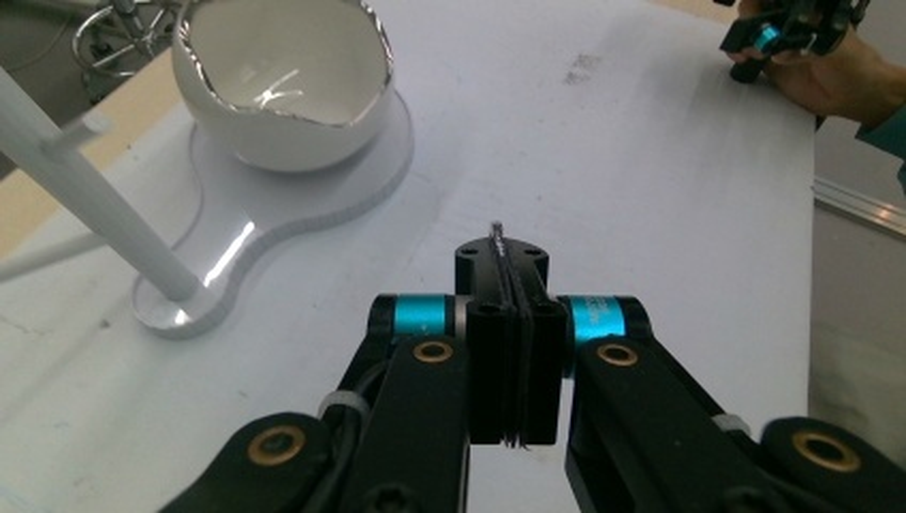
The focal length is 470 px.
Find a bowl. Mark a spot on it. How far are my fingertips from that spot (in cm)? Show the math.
Where the fingertips would meet: at (492, 287), depth ~ 11.4 cm
Bowl: at (285, 60), depth ~ 33.5 cm
Forward = object depth - fingertip depth = 33.5 - 11.4 = 22.1 cm
Right of the fingertips ~ -13.2 cm
Down from the fingertips ~ -15.0 cm
Distance = sqrt(forward**2 + right**2 + down**2) = sqrt(22.1**2 + (-13.2)**2 + (-15.0)**2) = 29.8 cm
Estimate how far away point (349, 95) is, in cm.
35.0
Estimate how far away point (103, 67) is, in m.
1.192
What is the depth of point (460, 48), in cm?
43.4
